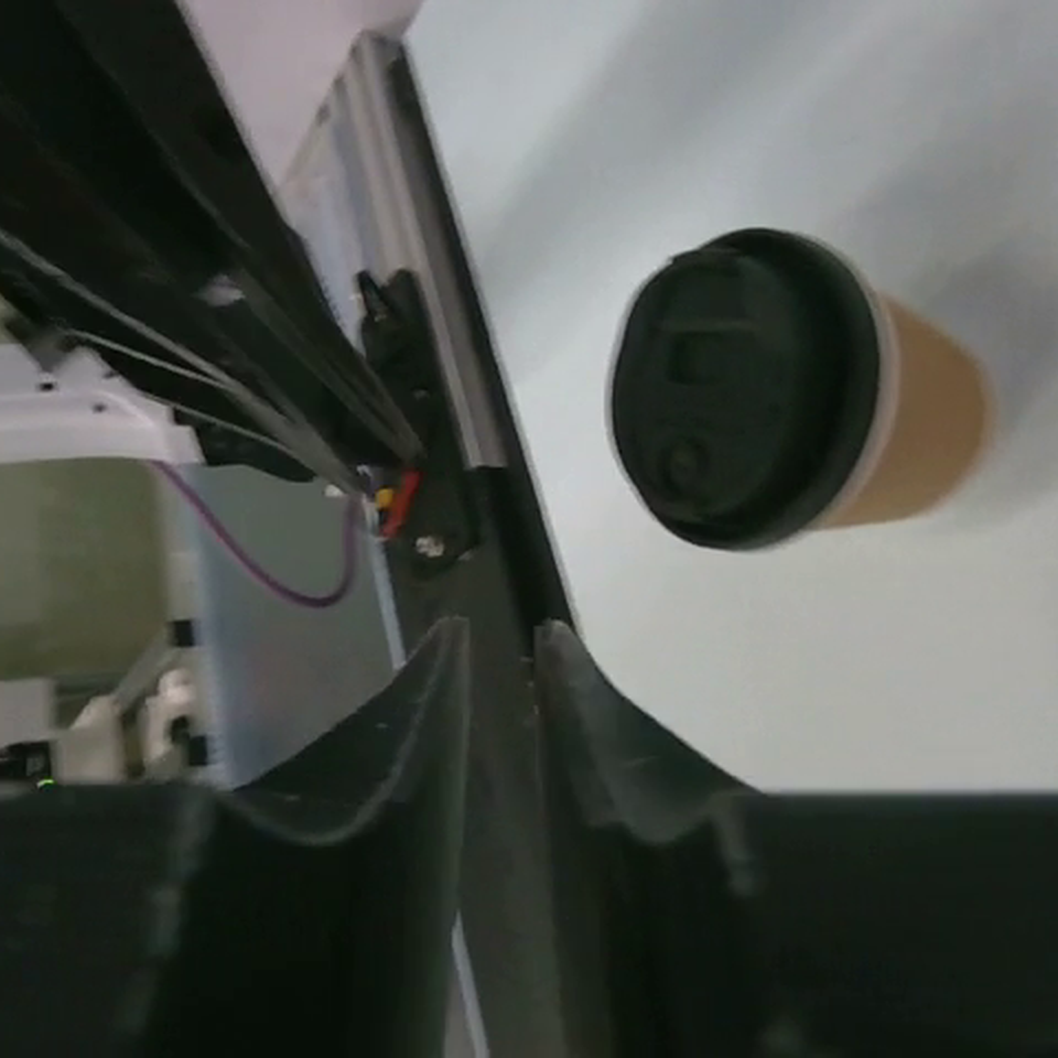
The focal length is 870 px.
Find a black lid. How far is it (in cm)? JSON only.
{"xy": [746, 384], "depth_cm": 22.3}
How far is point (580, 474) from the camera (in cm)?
43.3
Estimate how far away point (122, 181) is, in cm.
17.5
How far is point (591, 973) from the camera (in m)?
0.063
